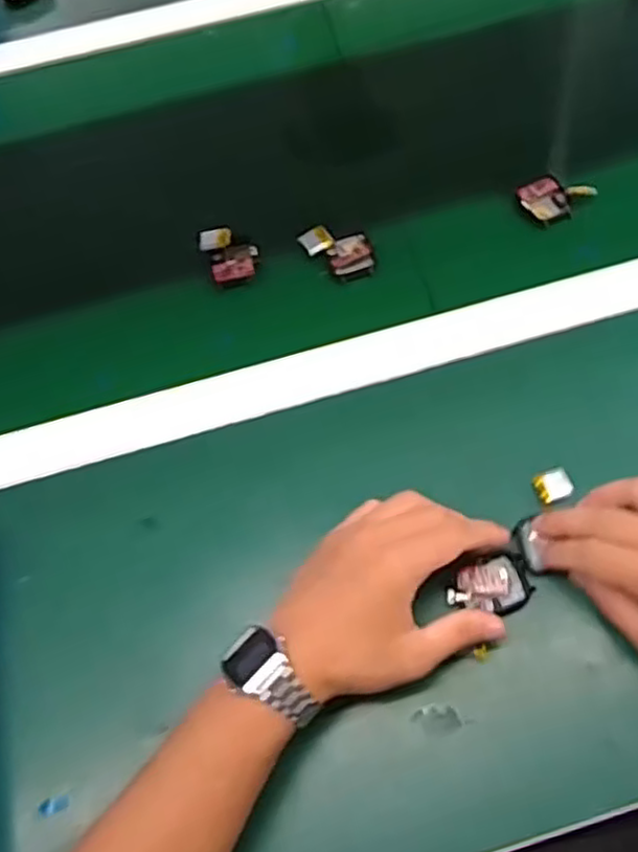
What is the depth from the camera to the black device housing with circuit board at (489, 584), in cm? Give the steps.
Edges: (446, 587), (533, 587)
Real span across the view ≈ 5.2 cm
Span in pixels = 533 - 446 = 87 px
Focal length ≈ 710 px
Distance = focal length * real span / span in pixels = 710 * 5.2 / 87 = 42.4 cm
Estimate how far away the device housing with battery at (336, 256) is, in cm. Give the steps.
Edges: (298, 244), (375, 258)
Real span across the view ≈ 6.1 cm
Span in pixels = sqrt((375 - 298)^2 + (258 - 244)^2) = 78 px
Distance = focal length * real span / span in pixels = 710 * 6.1 / 78 = 55.5 cm
